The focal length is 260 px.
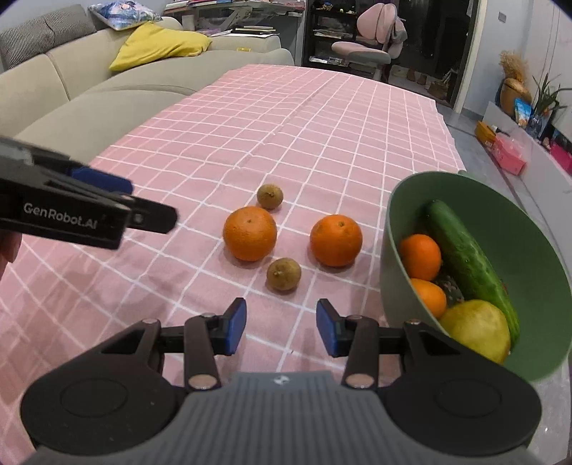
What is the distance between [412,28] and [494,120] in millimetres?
1998

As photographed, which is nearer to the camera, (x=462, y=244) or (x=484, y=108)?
(x=462, y=244)

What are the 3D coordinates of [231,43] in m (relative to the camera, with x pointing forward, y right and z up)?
(1.225, -0.296, 1.135)

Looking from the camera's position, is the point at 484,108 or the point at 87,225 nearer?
the point at 87,225

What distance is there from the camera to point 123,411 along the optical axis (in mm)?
43

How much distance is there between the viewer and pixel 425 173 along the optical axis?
0.21 m

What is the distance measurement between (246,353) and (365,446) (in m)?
0.16

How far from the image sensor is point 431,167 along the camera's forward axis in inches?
15.80

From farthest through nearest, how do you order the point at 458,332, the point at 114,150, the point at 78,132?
1. the point at 78,132
2. the point at 114,150
3. the point at 458,332

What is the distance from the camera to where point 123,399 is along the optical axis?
0.149ft

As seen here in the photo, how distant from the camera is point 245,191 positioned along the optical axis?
1.047 ft

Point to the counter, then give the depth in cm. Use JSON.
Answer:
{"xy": [321, 118], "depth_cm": 49.2}

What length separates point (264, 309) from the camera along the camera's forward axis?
0.22 meters

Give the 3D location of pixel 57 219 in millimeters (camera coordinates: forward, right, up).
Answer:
(84, -95, 9)

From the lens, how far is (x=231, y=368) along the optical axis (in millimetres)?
182

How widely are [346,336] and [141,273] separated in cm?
21.2

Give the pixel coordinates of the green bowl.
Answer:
[536,250]

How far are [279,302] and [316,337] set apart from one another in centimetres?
4.3

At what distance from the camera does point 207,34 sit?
1295 mm
